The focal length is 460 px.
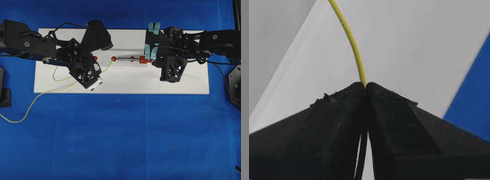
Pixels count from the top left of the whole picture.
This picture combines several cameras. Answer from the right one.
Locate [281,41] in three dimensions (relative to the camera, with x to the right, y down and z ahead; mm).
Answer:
(-36, -20, 185)

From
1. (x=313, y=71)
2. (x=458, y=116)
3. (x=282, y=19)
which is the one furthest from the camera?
(x=458, y=116)

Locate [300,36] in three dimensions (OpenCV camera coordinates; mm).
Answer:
(-31, -24, 207)

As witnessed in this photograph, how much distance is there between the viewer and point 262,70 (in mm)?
186

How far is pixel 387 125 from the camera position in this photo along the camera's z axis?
0.336 ft

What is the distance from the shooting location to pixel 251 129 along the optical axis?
0.209 m

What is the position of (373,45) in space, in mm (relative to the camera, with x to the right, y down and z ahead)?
(2, -21, 217)

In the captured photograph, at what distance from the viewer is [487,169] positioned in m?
0.073

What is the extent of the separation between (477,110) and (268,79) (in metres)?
0.114

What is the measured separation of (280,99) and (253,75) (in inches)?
1.12

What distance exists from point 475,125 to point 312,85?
91 millimetres

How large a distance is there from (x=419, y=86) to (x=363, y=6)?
0.161 feet

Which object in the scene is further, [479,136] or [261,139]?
[479,136]

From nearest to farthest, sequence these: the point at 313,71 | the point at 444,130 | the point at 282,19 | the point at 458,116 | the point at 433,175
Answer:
1. the point at 433,175
2. the point at 444,130
3. the point at 282,19
4. the point at 313,71
5. the point at 458,116

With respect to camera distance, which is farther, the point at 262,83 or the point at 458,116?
the point at 458,116

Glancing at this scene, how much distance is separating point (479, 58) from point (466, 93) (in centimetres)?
2.0

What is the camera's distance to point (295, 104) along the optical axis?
0.213 meters

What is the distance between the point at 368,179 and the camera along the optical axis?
0.228 metres

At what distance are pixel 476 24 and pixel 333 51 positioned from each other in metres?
0.074

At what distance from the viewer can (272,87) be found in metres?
0.207

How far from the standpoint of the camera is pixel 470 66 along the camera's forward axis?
0.234 metres

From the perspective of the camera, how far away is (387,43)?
21.9 centimetres

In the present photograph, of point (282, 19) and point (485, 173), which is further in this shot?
point (282, 19)
